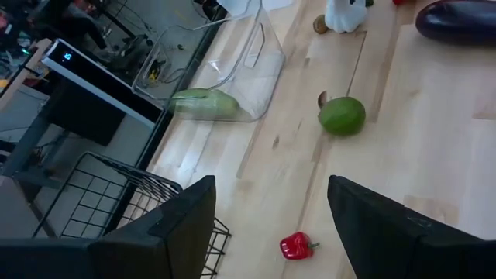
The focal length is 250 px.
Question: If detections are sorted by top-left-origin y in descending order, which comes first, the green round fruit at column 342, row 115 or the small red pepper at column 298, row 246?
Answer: the small red pepper

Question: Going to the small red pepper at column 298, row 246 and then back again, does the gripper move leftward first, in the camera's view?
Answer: no

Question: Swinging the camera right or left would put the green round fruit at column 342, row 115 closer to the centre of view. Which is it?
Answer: right

